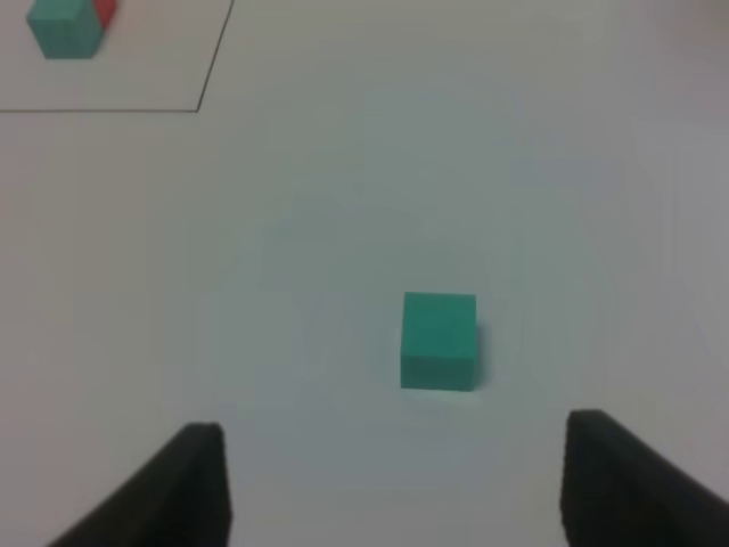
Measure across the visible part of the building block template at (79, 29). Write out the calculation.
Actual size ≈ 5.8 cm
Edge pixels: (32, 29), (105, 29)
Size in the image = 105 - 32 = 73 px
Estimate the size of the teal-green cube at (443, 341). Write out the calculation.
Actual size ≈ 5.4 cm
Edge pixels: (441, 390), (445, 295)
Size in the image = √((445 - 441)² + (390 - 295)²) = 95 px
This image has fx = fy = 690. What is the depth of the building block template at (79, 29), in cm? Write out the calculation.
Depth = focal length × actual size / size in the image = 690 × 5.8 / 73 = 54.8 cm
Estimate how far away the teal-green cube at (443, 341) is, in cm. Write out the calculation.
Depth = focal length × actual size / size in the image = 690 × 5.4 / 95 = 39.2 cm
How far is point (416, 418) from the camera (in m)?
0.381
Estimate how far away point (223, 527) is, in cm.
11.5
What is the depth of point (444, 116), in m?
0.528
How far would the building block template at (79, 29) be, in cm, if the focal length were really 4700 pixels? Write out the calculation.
Depth = focal length × actual size / size in the image = 4700 × 5.8 / 73 = 373.4 cm
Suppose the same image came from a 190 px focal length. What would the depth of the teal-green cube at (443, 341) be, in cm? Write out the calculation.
Depth = focal length × actual size / size in the image = 190 × 5.4 / 95 = 10.8 cm
